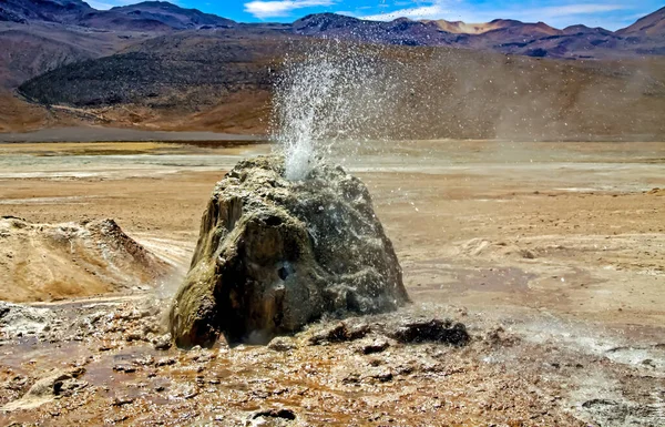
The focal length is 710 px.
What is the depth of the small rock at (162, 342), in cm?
532.2
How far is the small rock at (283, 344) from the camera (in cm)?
491.0
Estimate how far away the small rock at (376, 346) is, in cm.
480.5
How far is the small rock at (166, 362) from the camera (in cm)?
486.3
